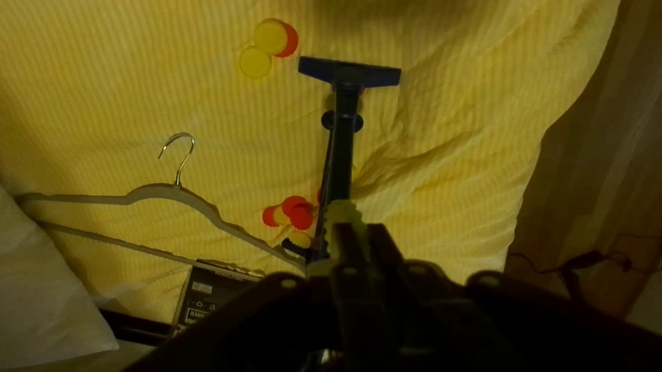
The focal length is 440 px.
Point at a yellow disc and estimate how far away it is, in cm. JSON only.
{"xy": [253, 59], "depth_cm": 42.5}
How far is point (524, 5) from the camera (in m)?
0.36
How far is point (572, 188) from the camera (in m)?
1.52
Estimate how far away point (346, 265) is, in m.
0.13
